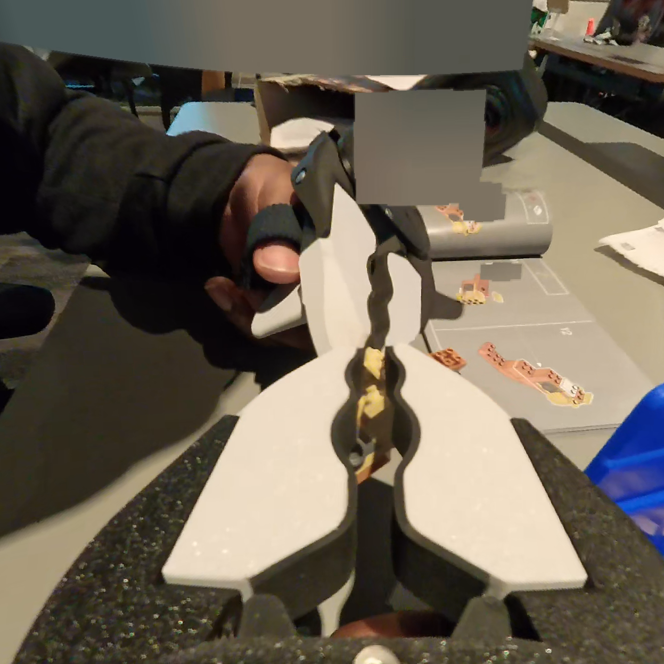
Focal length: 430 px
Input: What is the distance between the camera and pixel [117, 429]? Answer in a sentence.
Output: The depth is 9.2 inches.
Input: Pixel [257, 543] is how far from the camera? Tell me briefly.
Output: About 2.6 inches from the camera.
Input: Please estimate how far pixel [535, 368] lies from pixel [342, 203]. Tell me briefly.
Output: ~6.2 inches
